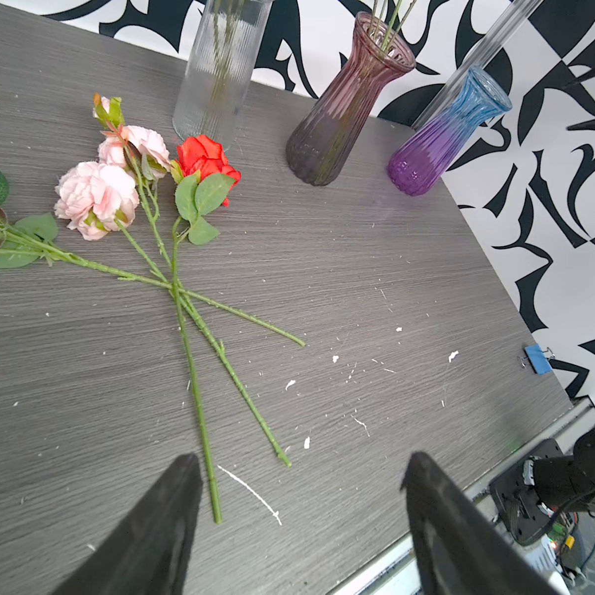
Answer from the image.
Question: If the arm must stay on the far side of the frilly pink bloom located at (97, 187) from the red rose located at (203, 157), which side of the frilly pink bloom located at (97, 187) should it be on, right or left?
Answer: left

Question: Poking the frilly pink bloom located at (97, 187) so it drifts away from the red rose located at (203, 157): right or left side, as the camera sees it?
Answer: right

